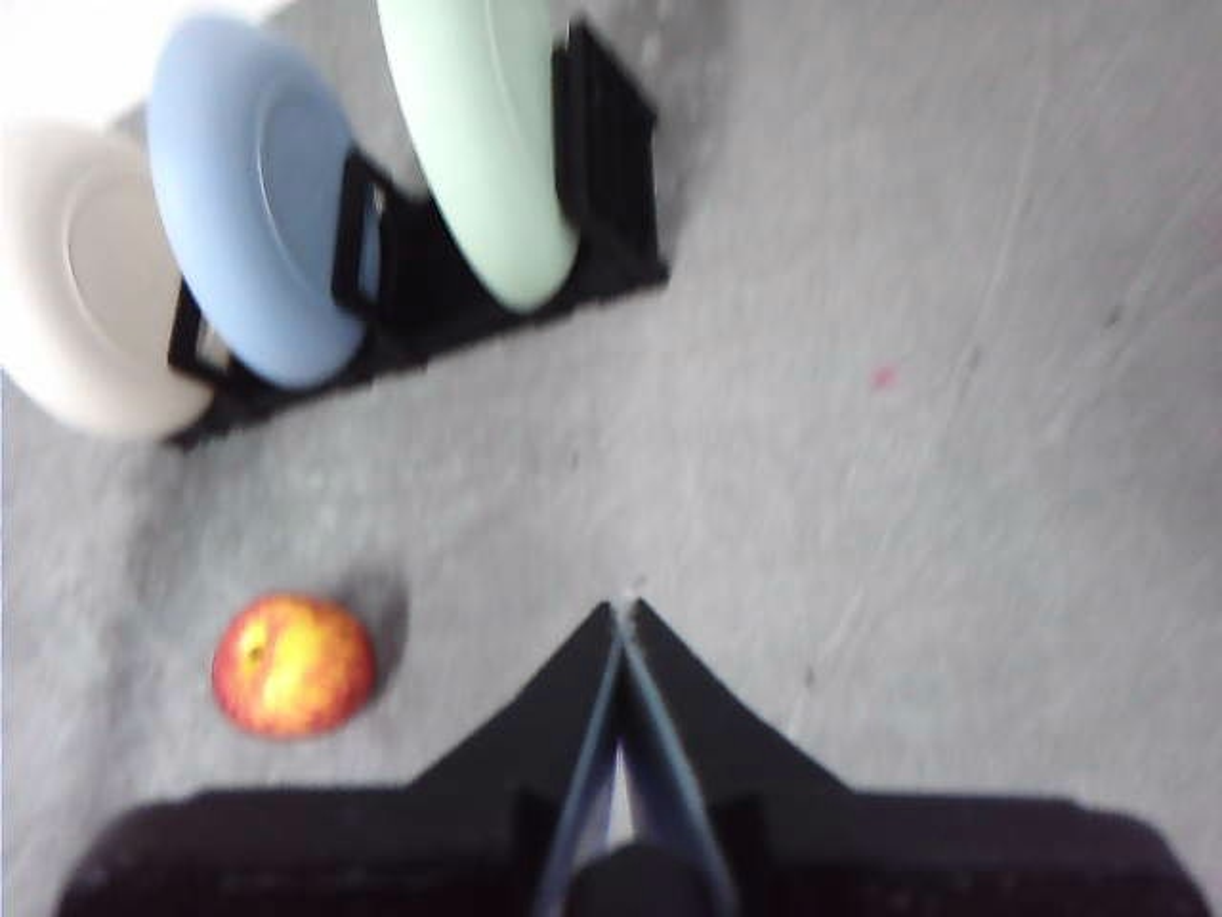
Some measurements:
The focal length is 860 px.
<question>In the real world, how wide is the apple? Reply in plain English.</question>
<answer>Around 3.1 inches across.</answer>
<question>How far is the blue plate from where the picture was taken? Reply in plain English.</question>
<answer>Close to 16.3 inches.</answer>
